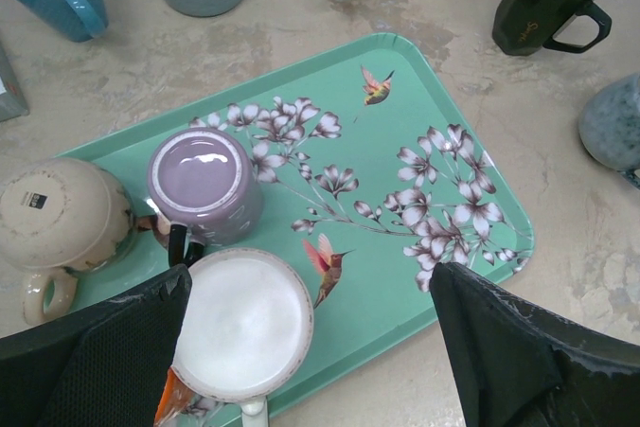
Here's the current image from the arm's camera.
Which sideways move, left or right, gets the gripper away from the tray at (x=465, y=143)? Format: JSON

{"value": "left"}

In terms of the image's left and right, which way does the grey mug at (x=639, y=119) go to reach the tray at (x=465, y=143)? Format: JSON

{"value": "left"}

